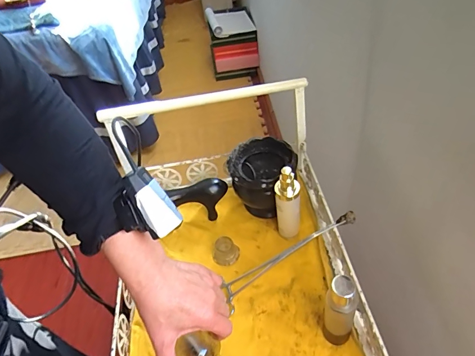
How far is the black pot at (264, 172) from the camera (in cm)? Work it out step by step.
Edges: (266, 136), (266, 218)
Real size ≈ 14.6 cm
Apparent size = 218 − 136 = 82 px
Focal length ≈ 360 px
Depth = focal length × real size / apparent size = 360 × 14.6 / 82 = 64.1 cm
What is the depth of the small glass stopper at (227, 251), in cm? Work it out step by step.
Edges: (225, 236), (225, 266)
Real size ≈ 5.0 cm
Apparent size = 266 − 236 = 30 px
Depth = focal length × real size / apparent size = 360 × 5.0 / 30 = 60.0 cm
